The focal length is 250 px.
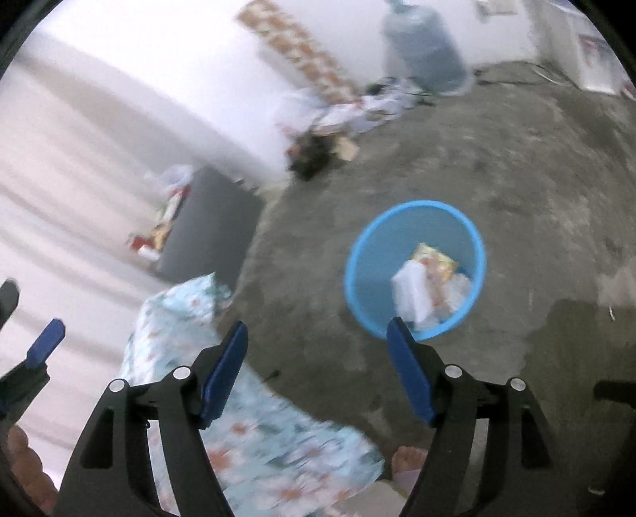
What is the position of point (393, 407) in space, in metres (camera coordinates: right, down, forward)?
(0.186, 0.341, 0.493)

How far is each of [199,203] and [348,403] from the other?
3.277 ft

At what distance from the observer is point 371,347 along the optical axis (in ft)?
1.96

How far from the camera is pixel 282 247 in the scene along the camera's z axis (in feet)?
3.38

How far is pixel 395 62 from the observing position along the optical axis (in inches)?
32.69

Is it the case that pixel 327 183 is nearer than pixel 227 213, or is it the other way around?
pixel 327 183

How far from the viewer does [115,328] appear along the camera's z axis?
3.020 ft

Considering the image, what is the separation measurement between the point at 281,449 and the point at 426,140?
926 mm

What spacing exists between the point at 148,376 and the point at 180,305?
0.29m

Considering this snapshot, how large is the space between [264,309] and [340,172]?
0.64 meters

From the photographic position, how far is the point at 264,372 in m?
0.81

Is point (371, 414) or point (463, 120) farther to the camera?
point (463, 120)

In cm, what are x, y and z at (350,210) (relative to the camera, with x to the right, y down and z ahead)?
(12.4, -18.7, 83.9)

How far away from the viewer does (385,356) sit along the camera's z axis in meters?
0.56

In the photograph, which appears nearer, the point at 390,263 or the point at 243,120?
the point at 390,263

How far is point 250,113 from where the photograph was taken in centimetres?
103.6

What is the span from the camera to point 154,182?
1021 millimetres

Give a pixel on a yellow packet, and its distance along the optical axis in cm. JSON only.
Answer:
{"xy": [433, 255], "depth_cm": 48.5}
